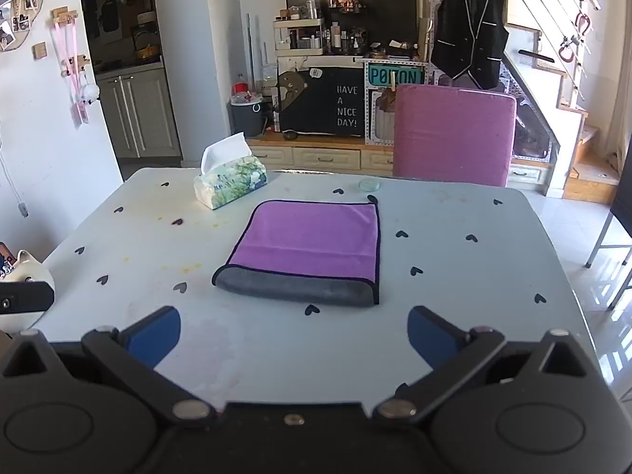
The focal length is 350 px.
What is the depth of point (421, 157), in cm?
194.9
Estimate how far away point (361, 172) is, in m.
2.405
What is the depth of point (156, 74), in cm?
232.8
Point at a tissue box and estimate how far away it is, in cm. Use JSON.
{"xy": [233, 179], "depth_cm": 84.4}
